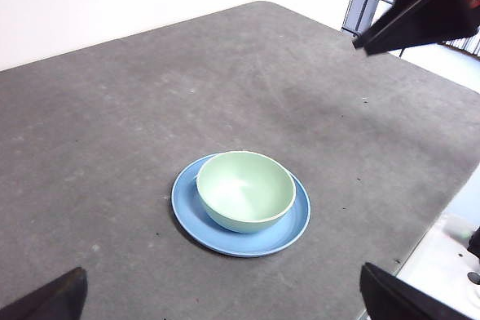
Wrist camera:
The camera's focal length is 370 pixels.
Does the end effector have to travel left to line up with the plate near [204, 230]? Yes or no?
Yes
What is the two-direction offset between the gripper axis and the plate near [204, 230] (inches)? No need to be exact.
1 to the left / 6 down
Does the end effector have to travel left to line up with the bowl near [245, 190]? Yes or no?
No
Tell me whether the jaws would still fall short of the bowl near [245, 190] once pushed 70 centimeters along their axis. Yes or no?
No
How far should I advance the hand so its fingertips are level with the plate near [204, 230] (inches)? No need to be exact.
14
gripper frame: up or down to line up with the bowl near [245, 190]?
down
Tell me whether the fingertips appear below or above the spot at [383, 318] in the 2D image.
Above
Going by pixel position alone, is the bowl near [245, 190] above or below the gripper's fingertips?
Above
